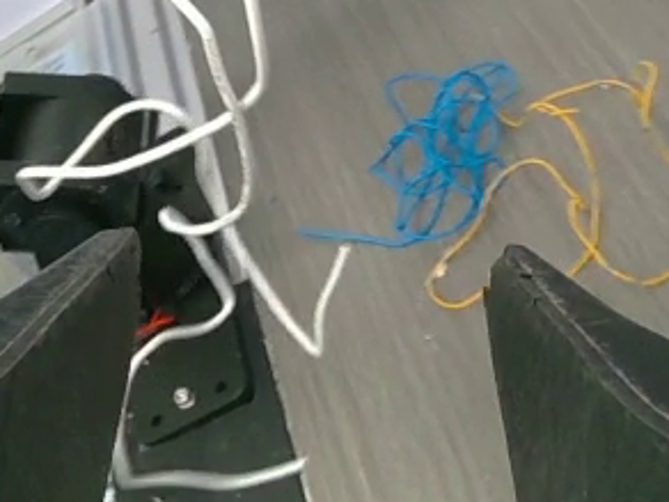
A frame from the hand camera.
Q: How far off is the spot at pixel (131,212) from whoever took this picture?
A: I'd say 42.1 centimeters.
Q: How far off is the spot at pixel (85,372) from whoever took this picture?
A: I'd say 11.9 centimeters.
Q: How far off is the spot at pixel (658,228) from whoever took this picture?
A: I'd say 40.7 centimeters.
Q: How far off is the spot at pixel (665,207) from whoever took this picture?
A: I'd say 41.0 centimeters.
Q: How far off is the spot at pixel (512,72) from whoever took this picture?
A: I'd say 48.3 centimeters.
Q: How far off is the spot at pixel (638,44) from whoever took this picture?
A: I'd say 45.4 centimeters.
